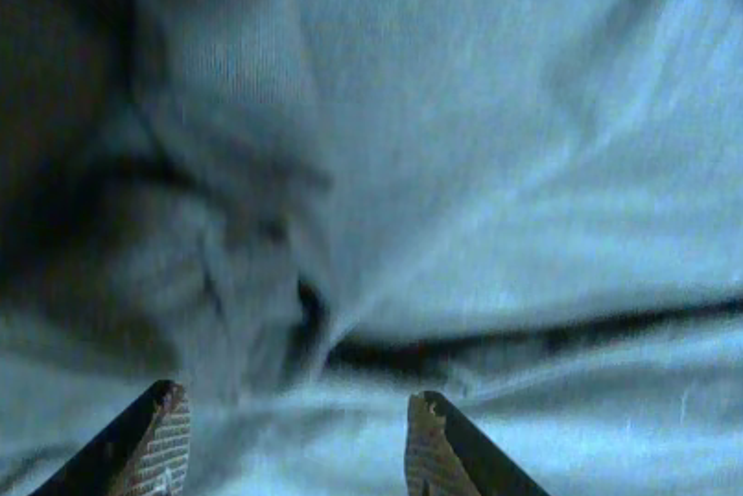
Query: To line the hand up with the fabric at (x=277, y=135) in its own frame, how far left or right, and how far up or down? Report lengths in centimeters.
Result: Left by 0.5cm; up by 2.2cm
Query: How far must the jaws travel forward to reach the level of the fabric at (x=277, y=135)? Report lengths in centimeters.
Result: Roughly 6.8cm
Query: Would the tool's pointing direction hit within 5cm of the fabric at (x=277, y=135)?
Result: Yes
